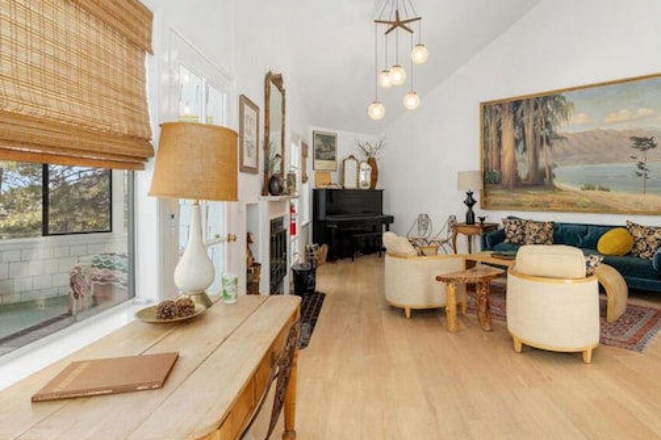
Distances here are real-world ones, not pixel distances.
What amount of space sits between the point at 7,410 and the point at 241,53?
9.15 ft

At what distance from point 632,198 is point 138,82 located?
5.48m

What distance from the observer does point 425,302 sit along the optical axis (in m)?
3.65

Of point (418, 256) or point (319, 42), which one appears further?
point (319, 42)

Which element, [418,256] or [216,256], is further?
[418,256]

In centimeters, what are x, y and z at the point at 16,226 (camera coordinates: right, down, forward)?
(-114, 2, 151)

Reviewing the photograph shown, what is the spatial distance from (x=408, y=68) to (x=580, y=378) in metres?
4.87

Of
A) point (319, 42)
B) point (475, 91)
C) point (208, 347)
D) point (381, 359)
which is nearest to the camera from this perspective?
point (208, 347)

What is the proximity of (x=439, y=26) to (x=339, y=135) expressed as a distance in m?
2.72

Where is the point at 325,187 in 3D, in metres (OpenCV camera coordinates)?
(-0.07, -0.61, 6.93)

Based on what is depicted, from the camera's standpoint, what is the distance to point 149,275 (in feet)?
6.33

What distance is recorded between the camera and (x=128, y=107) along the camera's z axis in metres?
1.63

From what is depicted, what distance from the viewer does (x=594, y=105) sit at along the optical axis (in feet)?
15.6

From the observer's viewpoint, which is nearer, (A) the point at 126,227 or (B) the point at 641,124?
(A) the point at 126,227

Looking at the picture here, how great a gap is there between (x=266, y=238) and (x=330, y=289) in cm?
140

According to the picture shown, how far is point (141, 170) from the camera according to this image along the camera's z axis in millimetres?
1812

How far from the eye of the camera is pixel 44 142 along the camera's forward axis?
1.24 meters

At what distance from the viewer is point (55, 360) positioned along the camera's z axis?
1281 millimetres

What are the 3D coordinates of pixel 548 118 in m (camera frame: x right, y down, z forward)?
(3.18, -1.47, 5.18)

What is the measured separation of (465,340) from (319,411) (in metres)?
1.51

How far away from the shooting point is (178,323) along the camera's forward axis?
1469 millimetres

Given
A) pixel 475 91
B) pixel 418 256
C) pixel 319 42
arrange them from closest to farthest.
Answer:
pixel 418 256 < pixel 319 42 < pixel 475 91

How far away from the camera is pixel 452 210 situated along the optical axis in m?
6.52
